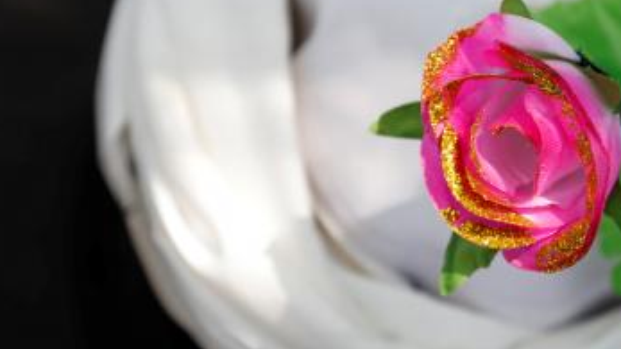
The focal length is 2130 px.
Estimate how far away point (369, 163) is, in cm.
64.6
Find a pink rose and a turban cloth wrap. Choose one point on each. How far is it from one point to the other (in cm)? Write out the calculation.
Pink rose: at (518, 142), depth ~ 52.0 cm
Turban cloth wrap: at (285, 161), depth ~ 65.5 cm
Gap in the image plane ~ 7.1 cm
Depth gap = 65.5 - 52.0 = 13.5 cm
Total distance = sqrt(gap in the image plane**2 + depth gap**2) = sqrt(7.1**2 + 13.5**2) = 15.3 cm
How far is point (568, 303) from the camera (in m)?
0.660
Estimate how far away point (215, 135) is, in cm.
66.1
